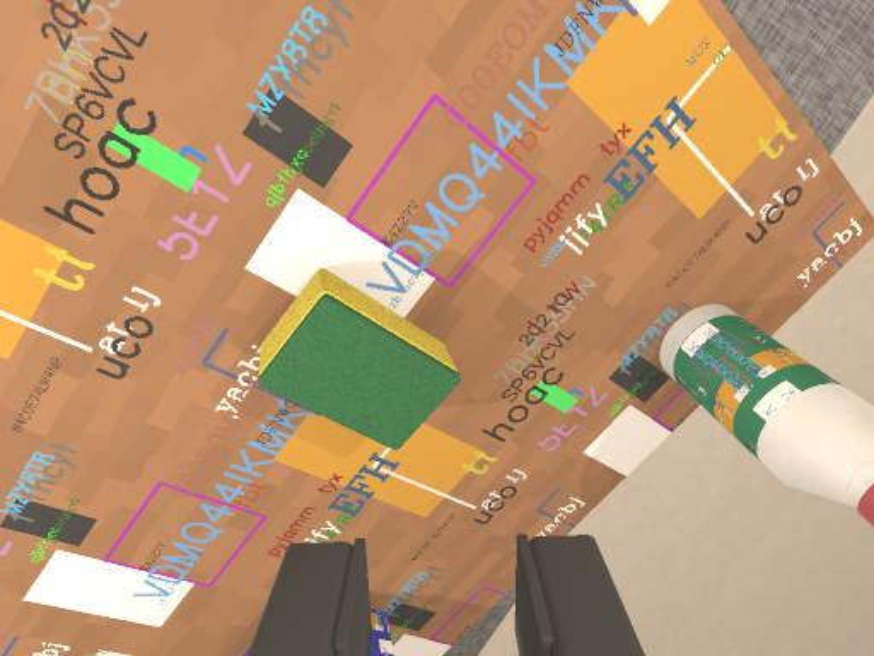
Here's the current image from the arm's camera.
### In a straight line, how far is the sponge at (355,363) from the fingertips? In cm, please. Round it. Answer in a sentence.
The fingertips are 18 centimetres from the sponge at (355,363).

### Which way should you move, and how far in each direction, so you point directly at point (362,275)? In cm, please. Round it. Reply in plain English.
Needs 4 centimetres to the left and 2 centimetres up to point at point (362,275).

### need to line the fingers up with the bottle, which way, left or right? Tell me briefly.
Right.

